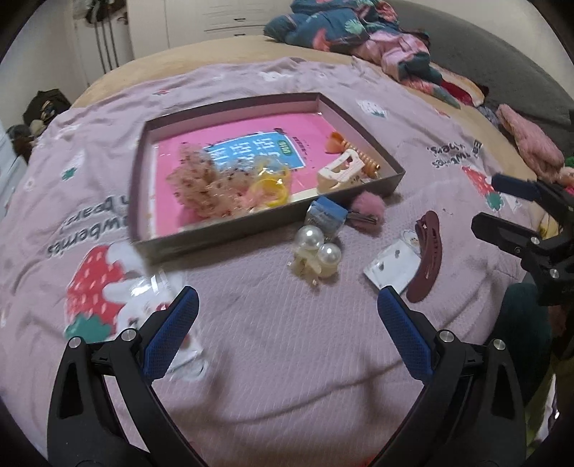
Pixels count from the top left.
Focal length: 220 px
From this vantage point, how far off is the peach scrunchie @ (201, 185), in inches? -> 8.1
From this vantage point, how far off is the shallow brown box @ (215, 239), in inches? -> 7.4
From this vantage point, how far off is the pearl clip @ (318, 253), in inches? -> 6.8
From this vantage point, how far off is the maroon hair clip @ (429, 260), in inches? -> 7.3
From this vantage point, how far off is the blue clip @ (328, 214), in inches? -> 7.2
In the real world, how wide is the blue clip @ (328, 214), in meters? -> 0.032
